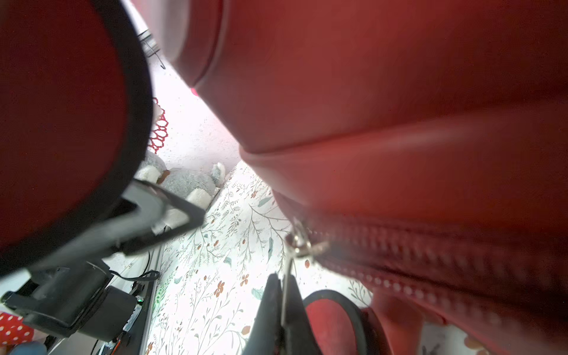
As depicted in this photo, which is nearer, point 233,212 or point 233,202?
point 233,212

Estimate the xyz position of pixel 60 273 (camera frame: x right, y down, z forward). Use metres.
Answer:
(-0.302, 0.126, 0.271)

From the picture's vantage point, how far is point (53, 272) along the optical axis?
10.58 inches

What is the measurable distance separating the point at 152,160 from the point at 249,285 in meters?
0.365

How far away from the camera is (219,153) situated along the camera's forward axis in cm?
66.7

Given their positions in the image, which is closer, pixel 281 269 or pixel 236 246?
pixel 281 269

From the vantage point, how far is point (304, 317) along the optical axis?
69 millimetres

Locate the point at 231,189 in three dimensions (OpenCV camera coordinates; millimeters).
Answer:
(-124, 35, 490)

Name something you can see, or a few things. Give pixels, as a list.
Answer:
- toothed zipper track (430, 254)

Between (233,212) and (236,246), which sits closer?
(236,246)

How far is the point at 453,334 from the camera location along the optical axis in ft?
0.362

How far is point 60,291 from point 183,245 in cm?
19.2

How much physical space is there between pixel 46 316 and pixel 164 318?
0.473 ft

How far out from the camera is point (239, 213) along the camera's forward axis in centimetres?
37.7

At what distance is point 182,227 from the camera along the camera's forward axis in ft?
0.573

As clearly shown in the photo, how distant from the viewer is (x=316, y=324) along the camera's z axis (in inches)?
4.96

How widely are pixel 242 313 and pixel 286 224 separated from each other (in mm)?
105

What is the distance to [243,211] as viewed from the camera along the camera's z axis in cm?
37.1
